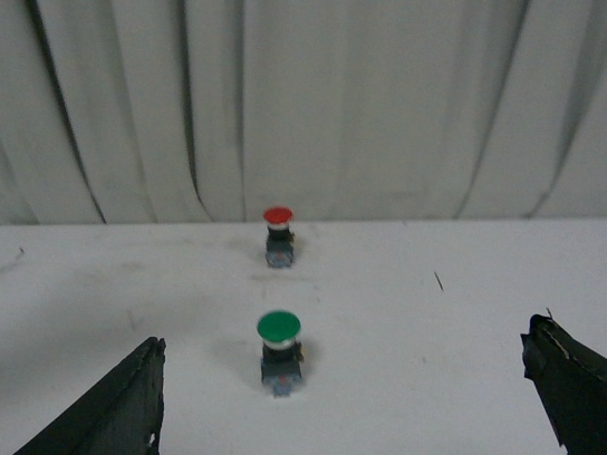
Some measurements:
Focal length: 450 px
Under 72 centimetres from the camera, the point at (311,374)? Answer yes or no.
Yes.
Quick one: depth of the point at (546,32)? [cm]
53.4 centimetres.
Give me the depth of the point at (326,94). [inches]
22.8 inches.
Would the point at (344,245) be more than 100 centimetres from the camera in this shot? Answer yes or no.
No.
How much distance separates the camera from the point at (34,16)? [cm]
53.1 centimetres.
